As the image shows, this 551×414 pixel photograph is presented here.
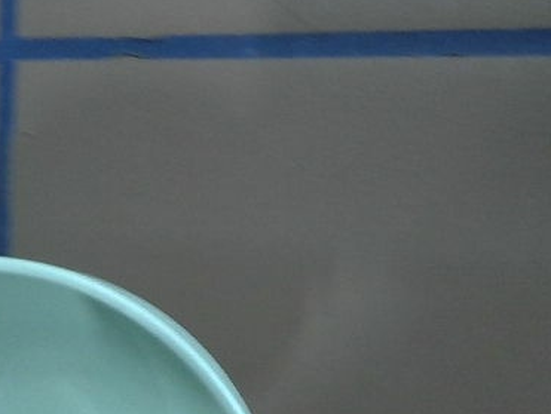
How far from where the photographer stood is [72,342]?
0.188 meters

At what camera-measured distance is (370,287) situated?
27.1 centimetres

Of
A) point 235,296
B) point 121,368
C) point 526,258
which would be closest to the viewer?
point 121,368

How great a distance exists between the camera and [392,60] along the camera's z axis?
26.8cm

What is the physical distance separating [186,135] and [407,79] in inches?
3.60

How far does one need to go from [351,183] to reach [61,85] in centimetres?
13.3

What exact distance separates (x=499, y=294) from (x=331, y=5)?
0.420 feet

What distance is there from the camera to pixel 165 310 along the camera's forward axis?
11.33 inches

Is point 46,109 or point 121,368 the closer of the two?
point 121,368

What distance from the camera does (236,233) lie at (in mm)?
281

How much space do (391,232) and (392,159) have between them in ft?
0.092

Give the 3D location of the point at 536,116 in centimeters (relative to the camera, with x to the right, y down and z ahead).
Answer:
(9.5, -3.3, 25.9)

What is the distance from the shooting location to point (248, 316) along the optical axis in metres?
0.281

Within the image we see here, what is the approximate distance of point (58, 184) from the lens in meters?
0.296

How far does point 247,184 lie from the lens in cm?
28.0

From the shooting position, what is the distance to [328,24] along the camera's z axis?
27.3cm

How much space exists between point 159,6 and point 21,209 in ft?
0.357

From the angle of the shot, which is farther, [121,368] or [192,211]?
[192,211]

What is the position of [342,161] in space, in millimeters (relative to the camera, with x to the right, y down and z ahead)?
(26, -18, 273)

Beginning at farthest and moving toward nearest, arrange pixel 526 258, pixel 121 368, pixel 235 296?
pixel 235 296 > pixel 526 258 > pixel 121 368

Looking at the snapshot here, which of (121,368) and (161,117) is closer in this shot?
(121,368)

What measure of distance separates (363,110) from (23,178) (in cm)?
15.2

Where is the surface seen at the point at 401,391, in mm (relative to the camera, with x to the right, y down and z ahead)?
(48, 71, 270)
